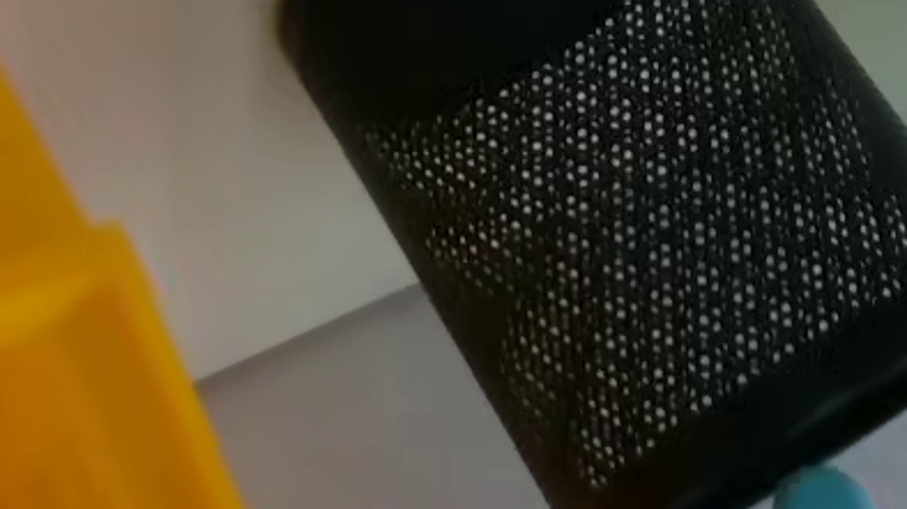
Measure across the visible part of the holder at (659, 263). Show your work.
Real span ≈ 7.5 cm
Opposite edges: (416, 277), (823, 15)
Span in the image = √((823 − 416)² + (277 − 15)²) = 484 px
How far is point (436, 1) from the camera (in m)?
0.206
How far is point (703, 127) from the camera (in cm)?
19.6
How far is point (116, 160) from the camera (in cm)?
24.2
